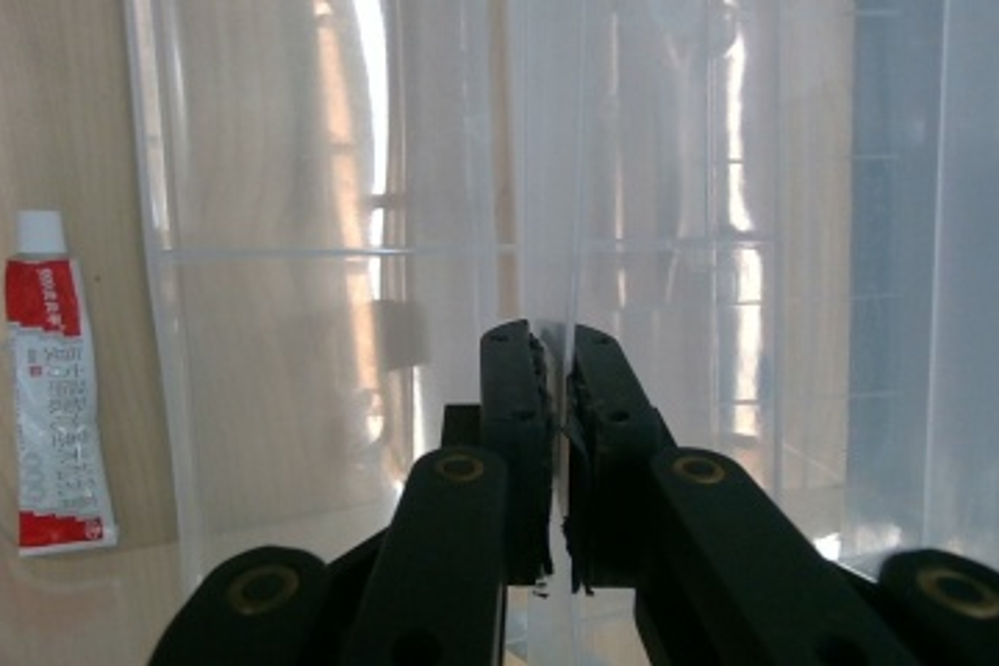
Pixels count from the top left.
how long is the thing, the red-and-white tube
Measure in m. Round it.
0.13
